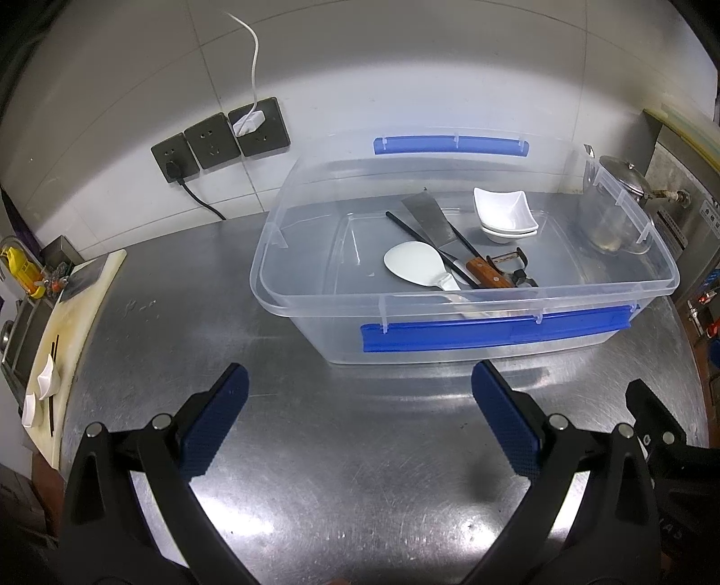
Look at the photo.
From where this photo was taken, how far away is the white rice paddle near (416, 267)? 34.9 cm
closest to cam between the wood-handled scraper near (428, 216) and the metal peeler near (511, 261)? the metal peeler
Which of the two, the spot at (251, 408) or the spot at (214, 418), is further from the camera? the spot at (251, 408)
